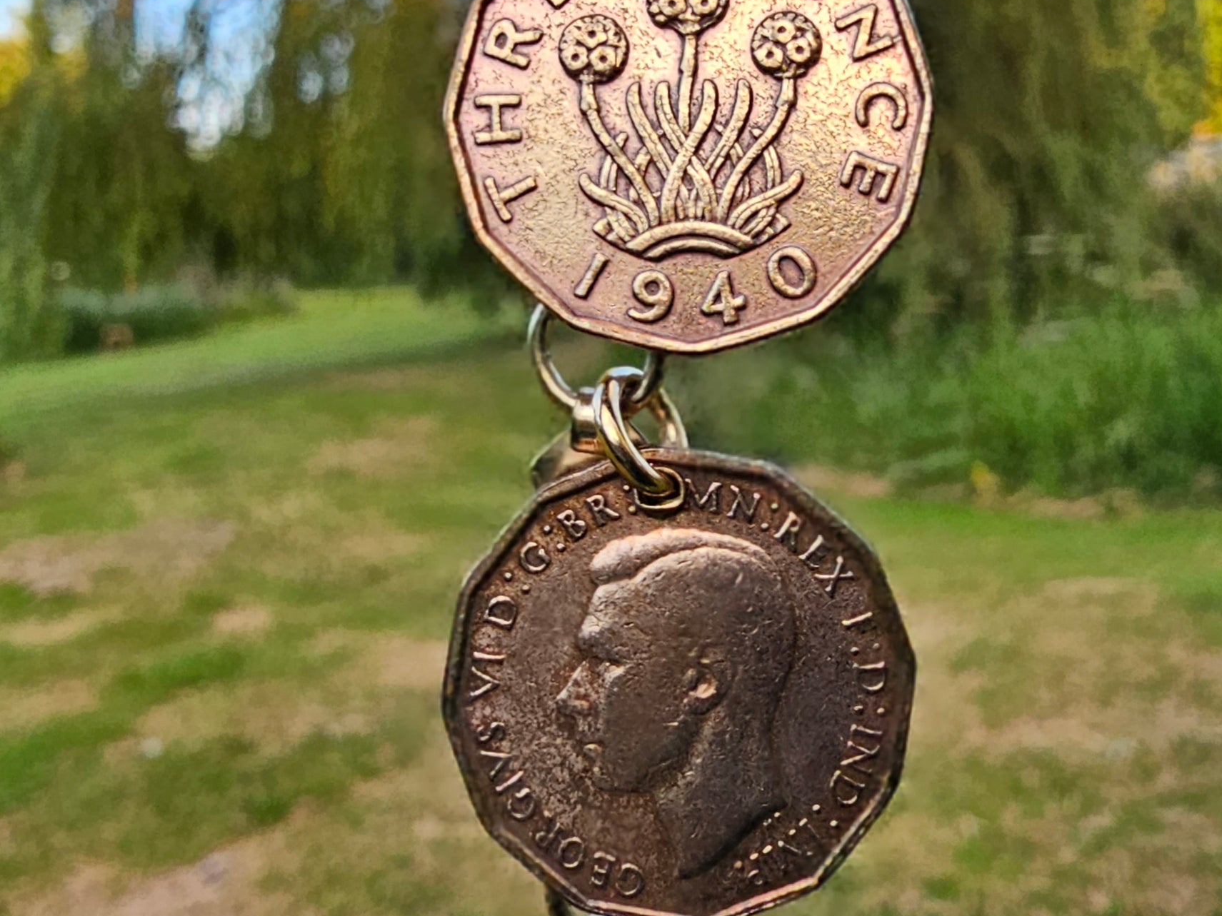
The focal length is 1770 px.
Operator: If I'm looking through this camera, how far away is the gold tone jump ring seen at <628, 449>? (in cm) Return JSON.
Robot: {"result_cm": 7.7}
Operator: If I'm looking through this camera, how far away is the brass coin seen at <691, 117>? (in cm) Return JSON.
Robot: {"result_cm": 7.8}
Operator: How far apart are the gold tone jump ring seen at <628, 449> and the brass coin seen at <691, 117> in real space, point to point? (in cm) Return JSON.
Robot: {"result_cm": 1.5}
